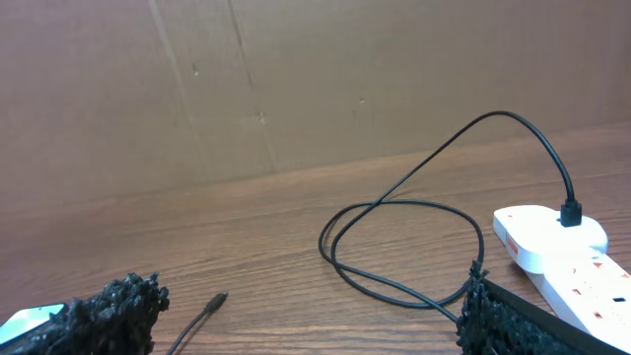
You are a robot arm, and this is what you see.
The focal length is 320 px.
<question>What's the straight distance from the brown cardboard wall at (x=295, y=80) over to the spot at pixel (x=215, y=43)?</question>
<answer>15.7 centimetres</answer>
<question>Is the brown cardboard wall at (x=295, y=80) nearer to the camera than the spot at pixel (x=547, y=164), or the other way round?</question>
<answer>the spot at pixel (x=547, y=164)</answer>
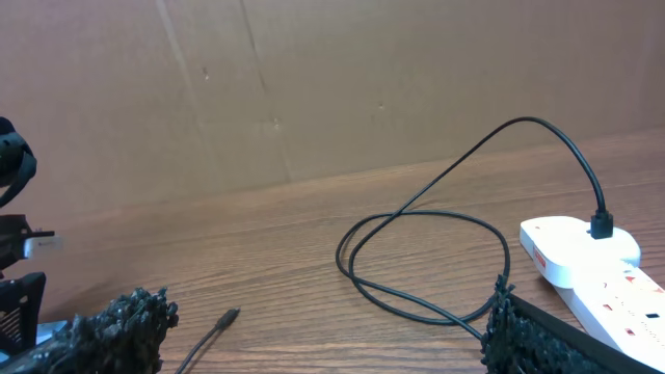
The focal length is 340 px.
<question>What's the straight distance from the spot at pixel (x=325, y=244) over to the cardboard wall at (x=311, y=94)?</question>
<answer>27.9 centimetres</answer>
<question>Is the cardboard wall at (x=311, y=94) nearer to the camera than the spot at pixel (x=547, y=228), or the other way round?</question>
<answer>the spot at pixel (x=547, y=228)</answer>
